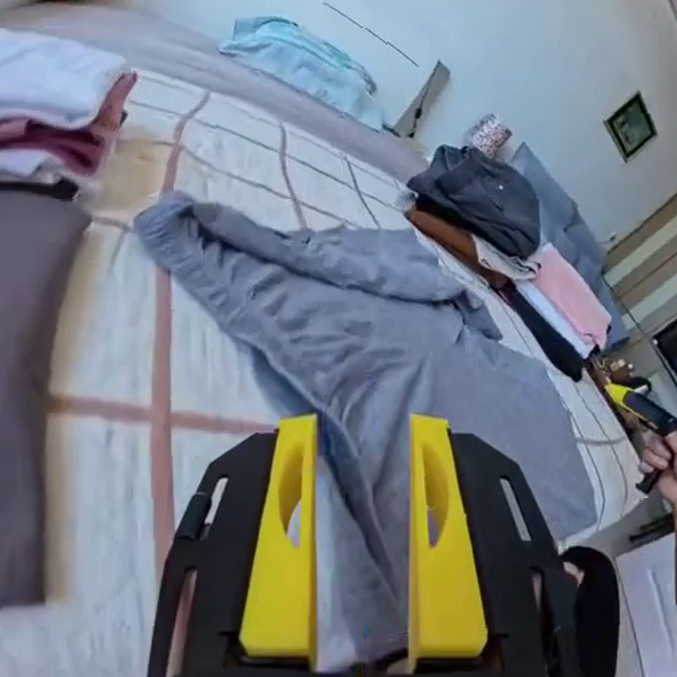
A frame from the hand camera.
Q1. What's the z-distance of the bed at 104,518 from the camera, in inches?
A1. Depth: 6.6in.

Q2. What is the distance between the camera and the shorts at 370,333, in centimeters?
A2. Depth: 41.9cm.

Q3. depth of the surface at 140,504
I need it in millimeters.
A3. About 182mm.

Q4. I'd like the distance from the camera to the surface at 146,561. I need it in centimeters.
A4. 16.6cm, roughly.

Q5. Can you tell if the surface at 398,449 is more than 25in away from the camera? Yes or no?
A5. no

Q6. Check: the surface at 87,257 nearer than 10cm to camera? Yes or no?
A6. no

